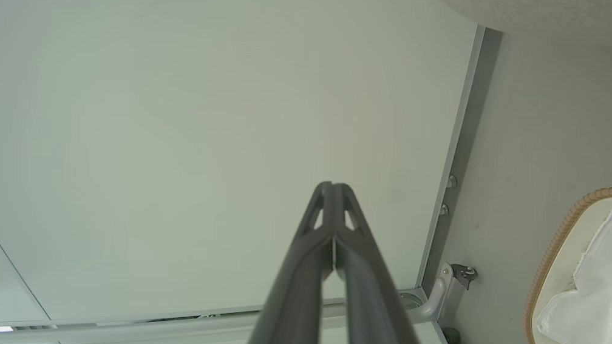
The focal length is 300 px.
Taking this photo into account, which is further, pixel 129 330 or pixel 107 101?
pixel 129 330

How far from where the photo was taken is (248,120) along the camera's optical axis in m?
0.65

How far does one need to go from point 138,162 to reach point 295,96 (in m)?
0.38

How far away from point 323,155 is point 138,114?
15.47 inches

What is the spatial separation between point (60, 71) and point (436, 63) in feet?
2.41

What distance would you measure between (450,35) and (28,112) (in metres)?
0.85

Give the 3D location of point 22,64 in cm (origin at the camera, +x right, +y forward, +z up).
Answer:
(-52.3, 56.8, 19.9)

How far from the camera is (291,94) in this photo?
62.7 cm

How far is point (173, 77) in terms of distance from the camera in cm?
60.1

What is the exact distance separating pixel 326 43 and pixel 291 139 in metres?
0.21

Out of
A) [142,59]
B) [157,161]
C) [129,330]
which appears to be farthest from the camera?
[129,330]

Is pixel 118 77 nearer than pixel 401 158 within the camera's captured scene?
Yes

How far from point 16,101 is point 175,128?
296 millimetres

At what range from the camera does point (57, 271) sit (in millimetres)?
781

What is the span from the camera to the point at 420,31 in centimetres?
58.5

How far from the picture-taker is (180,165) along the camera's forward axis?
0.68m

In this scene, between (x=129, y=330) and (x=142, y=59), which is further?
(x=129, y=330)

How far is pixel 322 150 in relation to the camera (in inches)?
26.80

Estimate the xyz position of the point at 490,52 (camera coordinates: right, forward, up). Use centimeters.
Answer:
(39.2, 61.5, 25.5)

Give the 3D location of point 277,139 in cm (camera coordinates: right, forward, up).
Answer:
(-6.2, 66.9, 7.1)

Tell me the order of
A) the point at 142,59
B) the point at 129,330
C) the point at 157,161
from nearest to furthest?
the point at 142,59, the point at 157,161, the point at 129,330

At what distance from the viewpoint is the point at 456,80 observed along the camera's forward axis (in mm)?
628

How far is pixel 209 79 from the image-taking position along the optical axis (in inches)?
23.89
